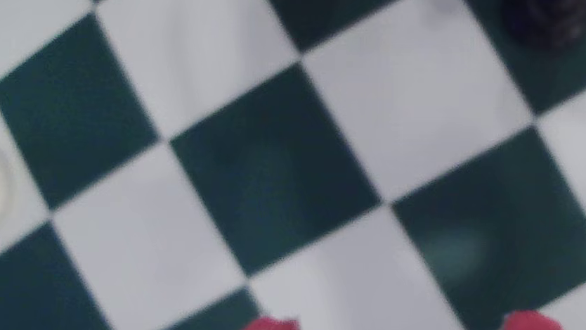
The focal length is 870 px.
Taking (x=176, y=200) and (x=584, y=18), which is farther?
(x=176, y=200)

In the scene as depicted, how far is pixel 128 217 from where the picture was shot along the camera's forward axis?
19.6 cm

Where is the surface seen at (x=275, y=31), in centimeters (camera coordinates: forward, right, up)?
(18.7, -0.4, 2.9)

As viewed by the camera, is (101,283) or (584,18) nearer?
(584,18)

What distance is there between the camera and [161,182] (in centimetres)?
19.4

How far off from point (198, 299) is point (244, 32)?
0.061 meters

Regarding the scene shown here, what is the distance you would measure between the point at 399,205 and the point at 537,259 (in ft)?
0.104

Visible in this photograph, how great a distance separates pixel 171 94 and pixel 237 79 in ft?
0.052

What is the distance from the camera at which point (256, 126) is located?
189 millimetres

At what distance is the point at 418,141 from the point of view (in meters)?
0.182

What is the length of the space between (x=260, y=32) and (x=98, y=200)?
0.055 m

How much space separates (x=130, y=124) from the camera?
0.640ft

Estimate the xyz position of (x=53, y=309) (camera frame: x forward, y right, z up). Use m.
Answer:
(0.202, -0.060, -0.035)

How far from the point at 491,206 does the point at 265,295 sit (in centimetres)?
5.3

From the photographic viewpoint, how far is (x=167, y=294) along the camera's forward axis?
195mm

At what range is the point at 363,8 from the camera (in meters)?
0.183

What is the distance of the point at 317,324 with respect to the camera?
0.189 meters

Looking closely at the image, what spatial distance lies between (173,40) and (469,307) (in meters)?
0.088

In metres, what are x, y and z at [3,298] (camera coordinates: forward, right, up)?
(0.205, -0.075, -0.033)

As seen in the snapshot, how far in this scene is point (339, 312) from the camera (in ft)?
0.615
